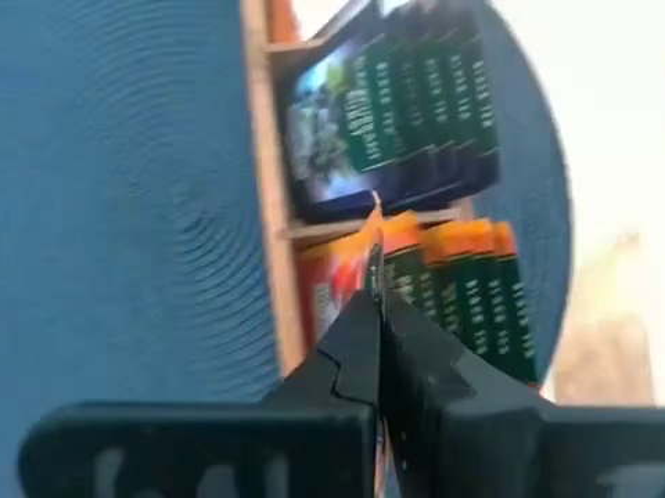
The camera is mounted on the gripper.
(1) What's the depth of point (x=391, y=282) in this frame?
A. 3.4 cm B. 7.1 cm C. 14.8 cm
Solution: C.
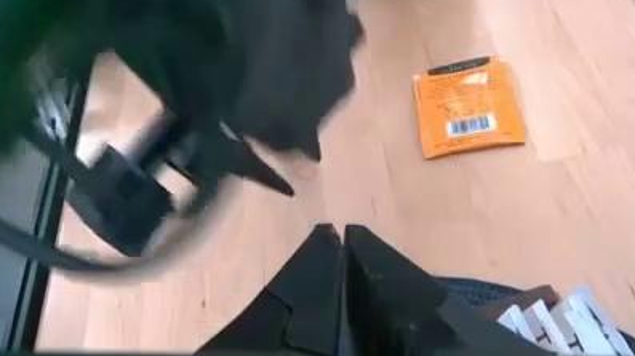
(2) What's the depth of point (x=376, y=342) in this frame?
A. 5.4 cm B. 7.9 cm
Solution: B.
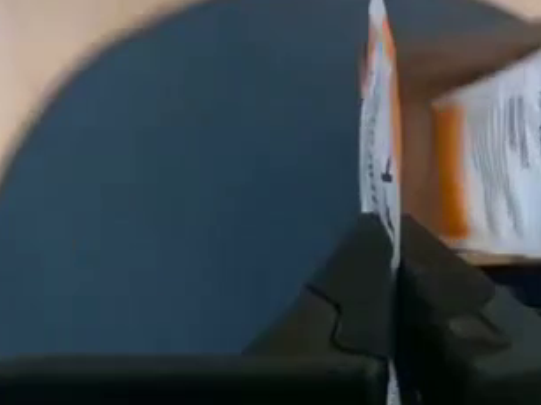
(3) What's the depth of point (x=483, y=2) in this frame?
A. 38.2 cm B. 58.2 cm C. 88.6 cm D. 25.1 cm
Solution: D.
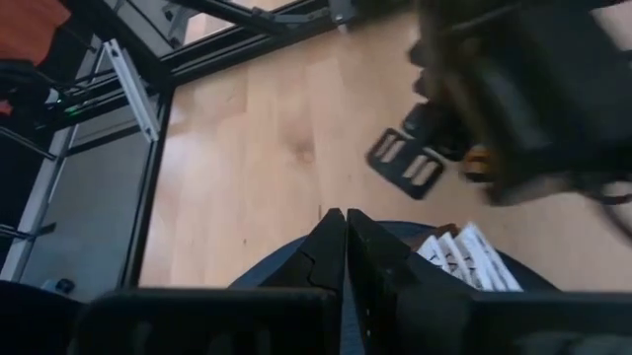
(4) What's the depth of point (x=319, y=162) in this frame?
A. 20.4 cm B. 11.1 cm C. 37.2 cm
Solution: C.
